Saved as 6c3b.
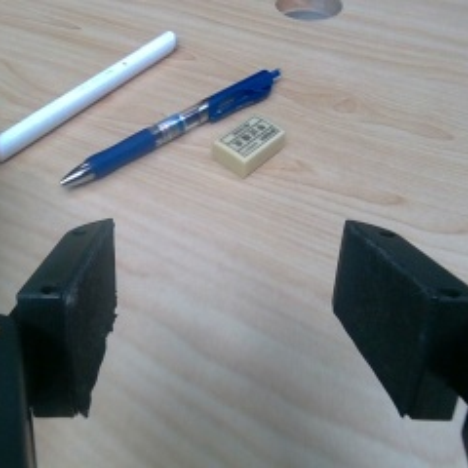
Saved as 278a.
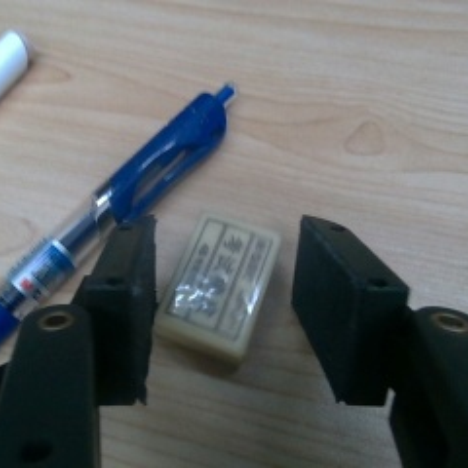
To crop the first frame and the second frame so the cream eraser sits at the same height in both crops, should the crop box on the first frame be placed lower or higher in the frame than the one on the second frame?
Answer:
higher
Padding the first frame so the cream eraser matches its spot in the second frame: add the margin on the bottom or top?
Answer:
top
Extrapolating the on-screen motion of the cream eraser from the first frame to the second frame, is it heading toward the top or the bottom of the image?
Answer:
the bottom
